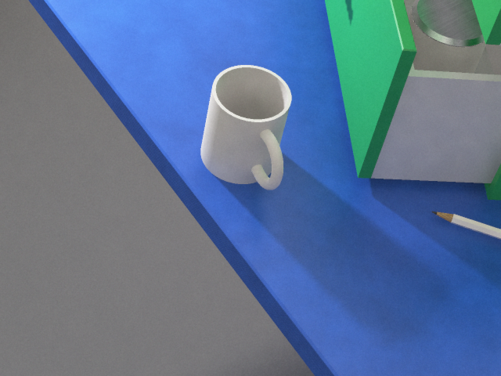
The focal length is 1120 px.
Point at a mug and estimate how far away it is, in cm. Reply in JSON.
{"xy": [243, 139], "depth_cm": 94.8}
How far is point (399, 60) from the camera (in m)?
0.898
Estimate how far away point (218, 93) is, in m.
0.979
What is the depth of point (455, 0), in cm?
101.5
